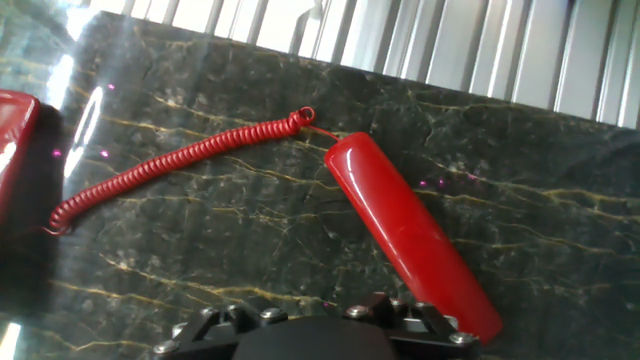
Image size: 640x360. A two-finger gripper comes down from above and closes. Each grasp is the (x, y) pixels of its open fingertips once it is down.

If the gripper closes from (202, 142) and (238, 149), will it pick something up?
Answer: No

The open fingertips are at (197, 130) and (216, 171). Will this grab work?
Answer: Yes

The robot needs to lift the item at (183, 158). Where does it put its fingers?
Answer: [[177, 140], [190, 177]]

